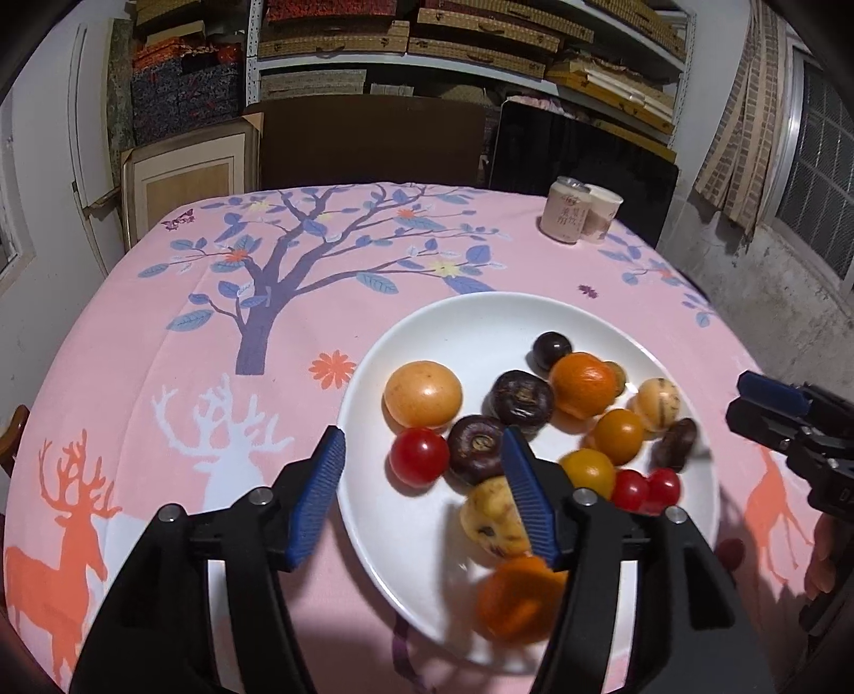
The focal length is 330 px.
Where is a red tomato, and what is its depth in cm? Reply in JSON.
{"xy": [419, 456], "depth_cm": 15.1}
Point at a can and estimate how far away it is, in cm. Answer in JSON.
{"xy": [568, 215], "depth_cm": 40.9}
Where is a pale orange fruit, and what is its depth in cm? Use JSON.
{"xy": [422, 394], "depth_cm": 17.5}
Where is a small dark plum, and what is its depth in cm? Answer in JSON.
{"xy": [551, 350], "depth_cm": 22.3}
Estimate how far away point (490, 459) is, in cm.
16.0
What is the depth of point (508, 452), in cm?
10.8
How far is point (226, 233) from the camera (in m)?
0.346
